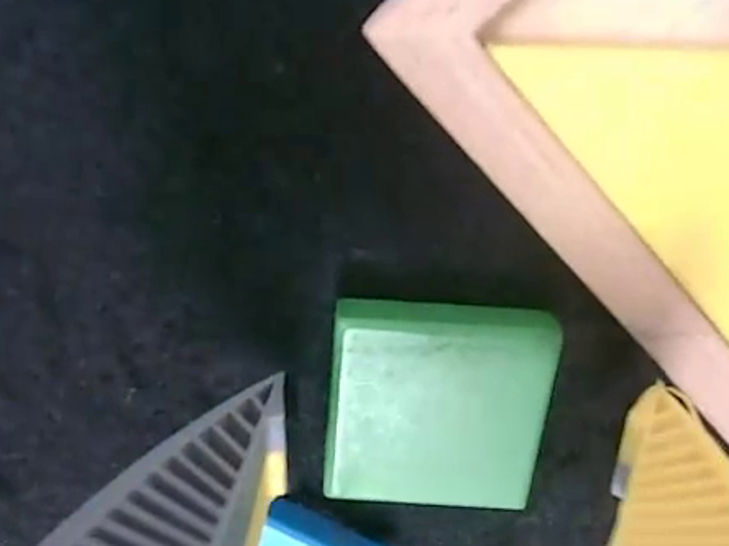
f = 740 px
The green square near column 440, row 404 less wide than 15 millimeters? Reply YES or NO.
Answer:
NO
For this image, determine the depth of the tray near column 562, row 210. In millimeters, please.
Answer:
109
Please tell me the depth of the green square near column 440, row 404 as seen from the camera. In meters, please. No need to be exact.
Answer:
0.12
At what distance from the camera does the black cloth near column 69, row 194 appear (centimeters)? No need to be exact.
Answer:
11
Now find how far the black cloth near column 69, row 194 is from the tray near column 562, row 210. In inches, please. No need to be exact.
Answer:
3
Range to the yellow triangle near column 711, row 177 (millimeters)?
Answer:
110
